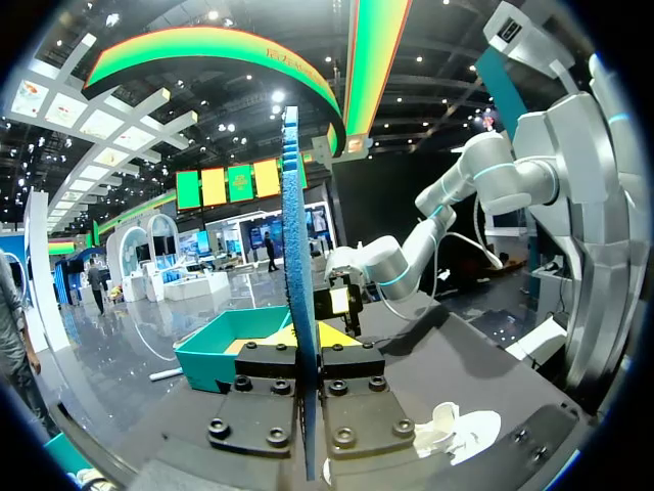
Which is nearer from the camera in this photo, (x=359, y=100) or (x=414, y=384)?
(x=414, y=384)

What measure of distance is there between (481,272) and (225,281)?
602.5 cm

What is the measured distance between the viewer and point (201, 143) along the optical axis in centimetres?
549.1

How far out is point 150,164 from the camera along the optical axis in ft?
17.821

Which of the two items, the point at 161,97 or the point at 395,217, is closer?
the point at 395,217

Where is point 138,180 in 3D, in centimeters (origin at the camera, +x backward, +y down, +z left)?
(-579.8, -237.5, 678.5)

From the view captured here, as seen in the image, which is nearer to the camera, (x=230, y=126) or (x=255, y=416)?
(x=255, y=416)

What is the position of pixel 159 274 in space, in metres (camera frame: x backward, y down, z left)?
(-4.718, 0.852, 4.323)

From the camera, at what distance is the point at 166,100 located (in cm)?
304.5

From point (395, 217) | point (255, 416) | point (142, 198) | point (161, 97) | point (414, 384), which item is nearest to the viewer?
point (255, 416)

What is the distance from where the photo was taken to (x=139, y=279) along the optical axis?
4591 mm

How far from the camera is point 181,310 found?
4.078 metres

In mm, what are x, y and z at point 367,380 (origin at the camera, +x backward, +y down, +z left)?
(-73, 55, -20)

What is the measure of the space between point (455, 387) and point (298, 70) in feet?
15.312

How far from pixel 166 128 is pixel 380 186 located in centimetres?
544.3

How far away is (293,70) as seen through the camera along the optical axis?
3.074 meters

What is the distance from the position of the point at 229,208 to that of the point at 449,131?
8181 mm

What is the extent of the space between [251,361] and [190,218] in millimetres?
7992

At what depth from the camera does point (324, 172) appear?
7.241 m

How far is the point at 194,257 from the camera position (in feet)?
19.489

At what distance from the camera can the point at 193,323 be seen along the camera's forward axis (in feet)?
10.943

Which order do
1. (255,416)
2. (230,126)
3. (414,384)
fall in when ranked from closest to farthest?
(255,416), (414,384), (230,126)

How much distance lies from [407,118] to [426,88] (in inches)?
61.68
